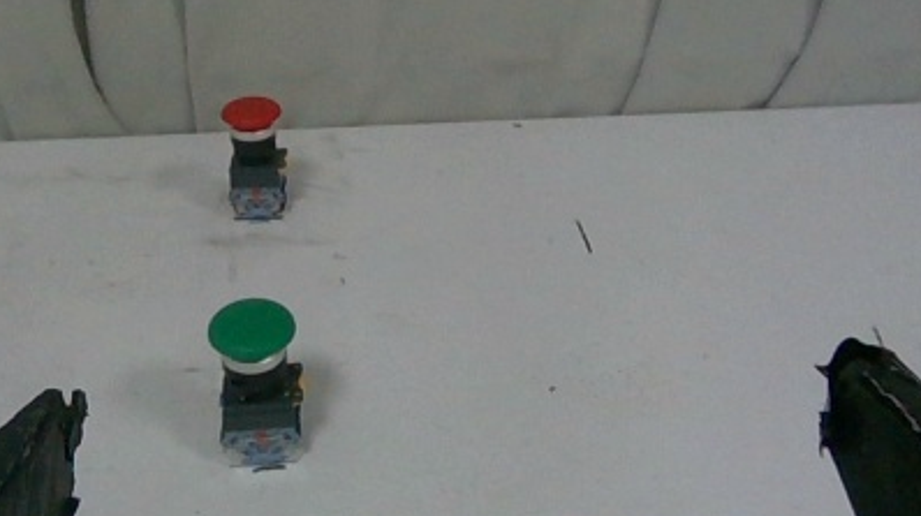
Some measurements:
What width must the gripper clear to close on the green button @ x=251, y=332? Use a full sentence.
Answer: The green button @ x=251, y=332 measures 3.9 centimeters across.
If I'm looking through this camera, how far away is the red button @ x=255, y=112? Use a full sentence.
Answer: The red button @ x=255, y=112 has a depth from the camera of 61.6 centimeters.
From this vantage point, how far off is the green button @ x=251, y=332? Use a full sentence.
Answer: From the viewpoint of this photo, the green button @ x=251, y=332 is 41.8 centimeters away.
